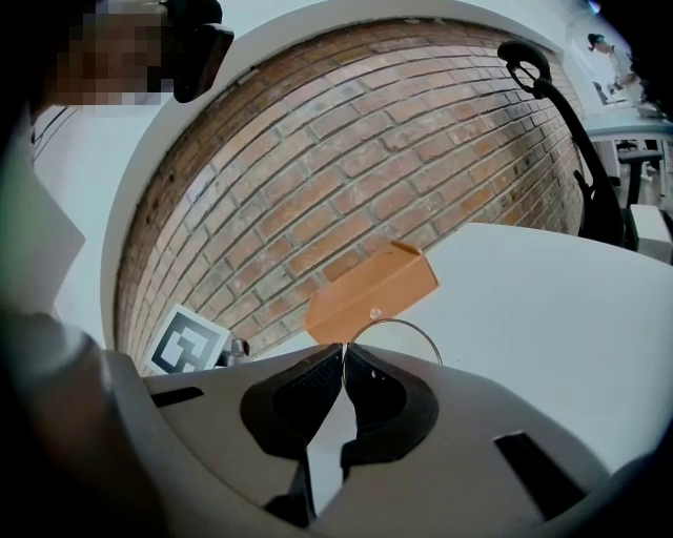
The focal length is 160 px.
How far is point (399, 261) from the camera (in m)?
0.276
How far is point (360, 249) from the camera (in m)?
0.379
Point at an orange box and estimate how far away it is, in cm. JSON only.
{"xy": [393, 278], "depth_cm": 24.8}
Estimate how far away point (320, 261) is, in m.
0.385
